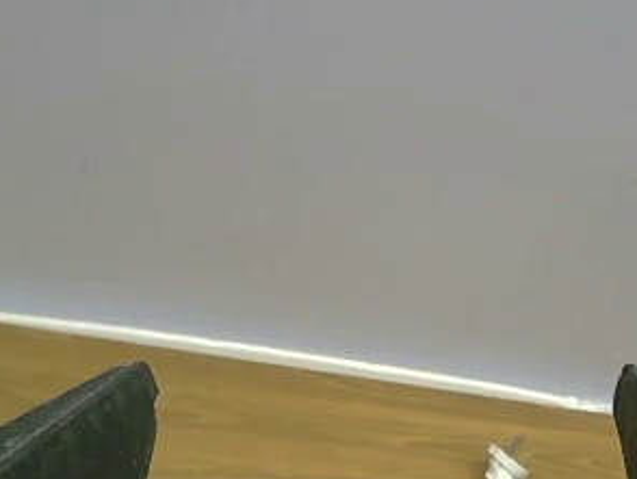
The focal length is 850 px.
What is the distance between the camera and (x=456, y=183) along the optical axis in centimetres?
61.1

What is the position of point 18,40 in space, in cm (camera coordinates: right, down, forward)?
(-19.0, -12.7, 57.5)

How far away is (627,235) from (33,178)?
0.434 meters

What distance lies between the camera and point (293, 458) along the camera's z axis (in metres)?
0.576

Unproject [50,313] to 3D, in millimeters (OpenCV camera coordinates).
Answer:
(-202, 57, 673)

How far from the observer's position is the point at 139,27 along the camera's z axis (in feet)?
1.860

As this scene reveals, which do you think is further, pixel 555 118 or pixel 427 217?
pixel 427 217

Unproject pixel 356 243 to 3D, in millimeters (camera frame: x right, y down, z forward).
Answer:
(30, 4, 638)

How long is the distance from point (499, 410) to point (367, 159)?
22.7 cm

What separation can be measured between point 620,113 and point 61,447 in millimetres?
538

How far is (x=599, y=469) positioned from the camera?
24.23 inches

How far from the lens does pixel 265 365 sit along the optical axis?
0.659 meters

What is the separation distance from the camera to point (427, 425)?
0.630 meters

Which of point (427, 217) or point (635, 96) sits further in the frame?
point (427, 217)

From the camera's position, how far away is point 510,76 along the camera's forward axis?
571 millimetres

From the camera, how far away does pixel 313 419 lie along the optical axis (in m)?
0.614

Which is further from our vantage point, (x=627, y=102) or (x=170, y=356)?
(x=170, y=356)

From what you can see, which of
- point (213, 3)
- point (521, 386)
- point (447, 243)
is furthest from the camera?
point (521, 386)

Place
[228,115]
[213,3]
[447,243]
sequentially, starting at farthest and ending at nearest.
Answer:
[447,243] → [228,115] → [213,3]

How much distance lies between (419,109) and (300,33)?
0.094 metres

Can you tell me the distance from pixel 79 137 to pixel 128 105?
0.143 ft

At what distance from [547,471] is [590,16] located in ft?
1.060

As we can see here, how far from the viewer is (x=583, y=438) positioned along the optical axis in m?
0.644
